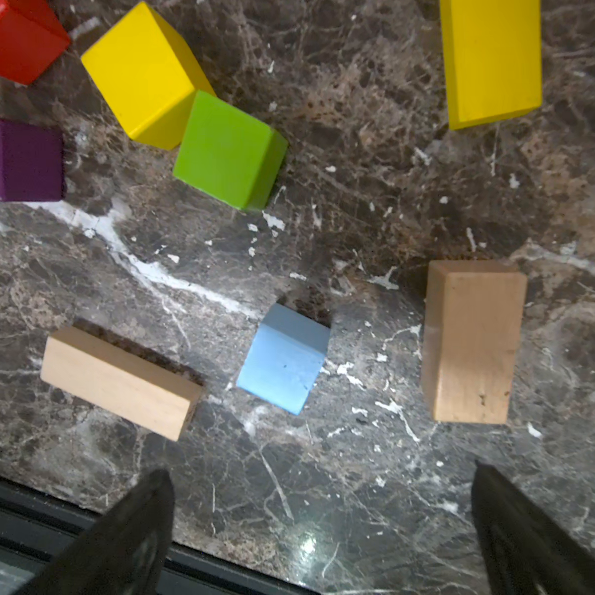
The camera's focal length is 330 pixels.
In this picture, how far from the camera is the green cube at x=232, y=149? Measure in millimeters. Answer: 119 mm.
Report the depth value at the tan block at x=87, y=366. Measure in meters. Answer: 0.16 m.
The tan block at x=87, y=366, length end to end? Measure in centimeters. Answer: 8 cm.
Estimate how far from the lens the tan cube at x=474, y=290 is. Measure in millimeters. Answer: 125 mm.
